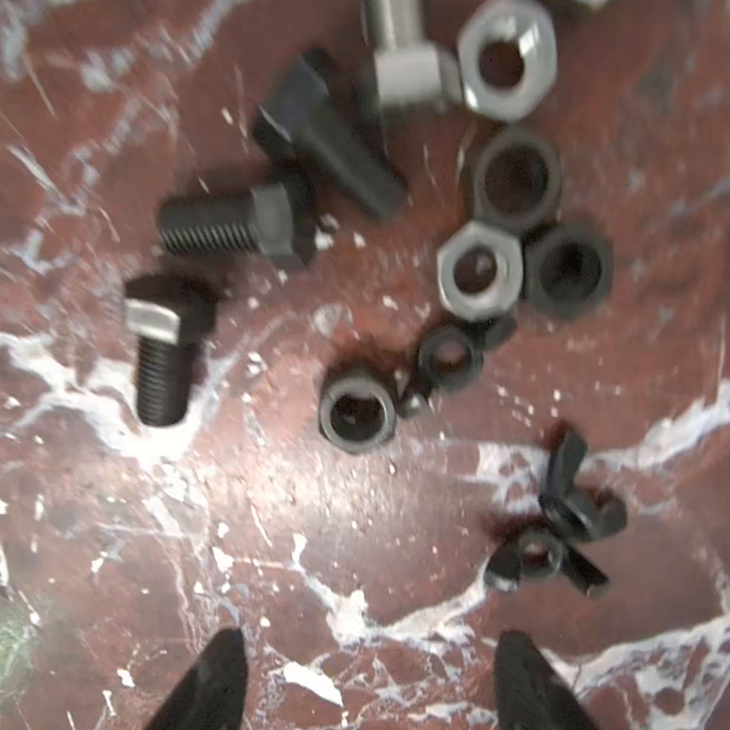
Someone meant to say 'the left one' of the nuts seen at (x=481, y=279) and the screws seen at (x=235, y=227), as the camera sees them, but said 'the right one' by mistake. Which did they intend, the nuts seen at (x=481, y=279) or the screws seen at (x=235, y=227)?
the screws

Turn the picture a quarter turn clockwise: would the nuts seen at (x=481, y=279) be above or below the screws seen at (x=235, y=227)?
below

